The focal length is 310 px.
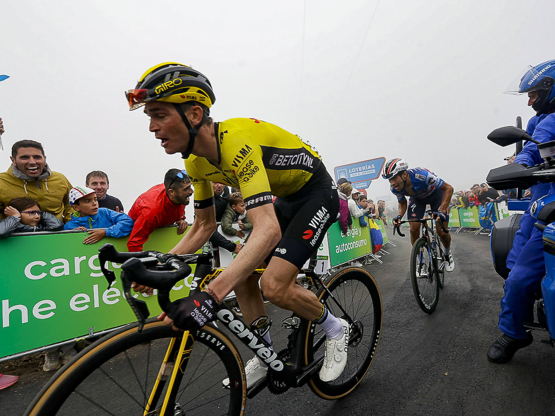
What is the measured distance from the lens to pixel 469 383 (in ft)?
7.81

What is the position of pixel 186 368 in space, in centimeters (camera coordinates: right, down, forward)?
(-45, 80, 159)

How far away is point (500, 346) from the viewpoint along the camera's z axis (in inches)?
105

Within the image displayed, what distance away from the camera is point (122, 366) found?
4.76 ft

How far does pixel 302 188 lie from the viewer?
2352mm

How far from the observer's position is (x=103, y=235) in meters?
3.98

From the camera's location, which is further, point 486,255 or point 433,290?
point 486,255

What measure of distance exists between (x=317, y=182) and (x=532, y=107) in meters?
2.70

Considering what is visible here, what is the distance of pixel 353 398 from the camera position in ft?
7.78

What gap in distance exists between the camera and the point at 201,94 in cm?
187

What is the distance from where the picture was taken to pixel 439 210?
5439 millimetres

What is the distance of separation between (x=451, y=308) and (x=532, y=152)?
2.30 m

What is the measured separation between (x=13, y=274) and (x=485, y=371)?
453cm

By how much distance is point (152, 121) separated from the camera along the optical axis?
5.93 ft

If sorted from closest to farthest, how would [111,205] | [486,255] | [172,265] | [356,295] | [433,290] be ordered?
1. [172,265]
2. [356,295]
3. [433,290]
4. [111,205]
5. [486,255]

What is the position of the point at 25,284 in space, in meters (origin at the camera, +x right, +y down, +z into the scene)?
(-2.62, 0.79, 3.36)

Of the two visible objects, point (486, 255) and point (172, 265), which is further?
point (486, 255)

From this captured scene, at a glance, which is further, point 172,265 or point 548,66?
point 548,66

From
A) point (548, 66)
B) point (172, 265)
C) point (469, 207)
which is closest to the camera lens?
point (172, 265)

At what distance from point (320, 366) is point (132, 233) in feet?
9.87

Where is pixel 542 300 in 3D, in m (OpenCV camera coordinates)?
(1.73, 0.60, 1.99)

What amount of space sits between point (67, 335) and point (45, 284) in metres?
0.60

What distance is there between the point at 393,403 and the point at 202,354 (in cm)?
151
